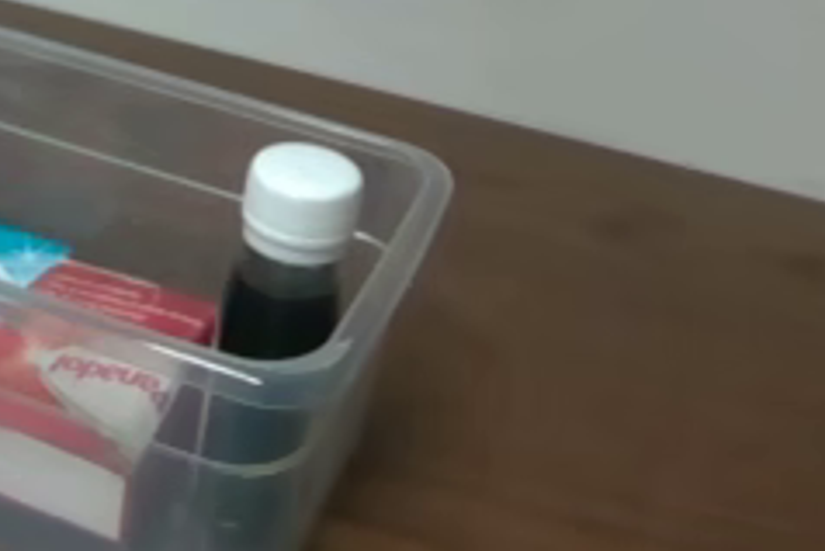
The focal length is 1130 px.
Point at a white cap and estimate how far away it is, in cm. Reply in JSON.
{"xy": [303, 181], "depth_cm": 28.2}
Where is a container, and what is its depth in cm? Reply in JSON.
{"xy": [102, 140], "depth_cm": 37.8}
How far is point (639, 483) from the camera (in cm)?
37.6
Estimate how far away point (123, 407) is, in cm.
26.1
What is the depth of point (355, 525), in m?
0.342
